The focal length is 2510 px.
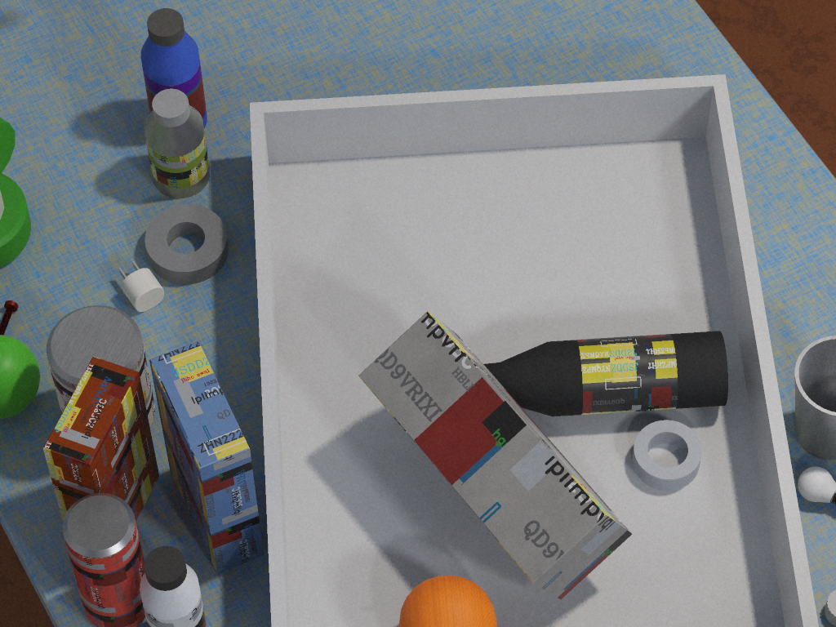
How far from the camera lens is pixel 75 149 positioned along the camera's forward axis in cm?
216.2

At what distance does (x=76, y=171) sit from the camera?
2.150 meters

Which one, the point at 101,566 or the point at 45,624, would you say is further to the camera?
the point at 45,624

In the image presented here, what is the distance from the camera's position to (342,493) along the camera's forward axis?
1.978m

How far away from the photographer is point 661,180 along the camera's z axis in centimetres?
213.7

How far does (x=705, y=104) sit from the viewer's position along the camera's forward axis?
6.958 ft

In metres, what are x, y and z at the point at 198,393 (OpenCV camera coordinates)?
(-0.160, 0.059, 1.832)

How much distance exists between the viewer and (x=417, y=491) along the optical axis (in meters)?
1.978

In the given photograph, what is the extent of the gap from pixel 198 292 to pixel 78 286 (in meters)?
0.101

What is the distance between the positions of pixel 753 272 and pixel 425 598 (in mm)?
390

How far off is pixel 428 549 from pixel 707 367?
0.262 meters

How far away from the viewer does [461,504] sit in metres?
1.972

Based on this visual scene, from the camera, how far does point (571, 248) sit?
2100 millimetres

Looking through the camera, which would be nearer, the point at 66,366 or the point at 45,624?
the point at 66,366

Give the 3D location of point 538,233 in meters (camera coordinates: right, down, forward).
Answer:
(0.101, -0.067, 2.108)

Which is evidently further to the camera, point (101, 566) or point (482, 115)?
point (482, 115)

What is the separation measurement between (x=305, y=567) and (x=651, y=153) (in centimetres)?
48.9

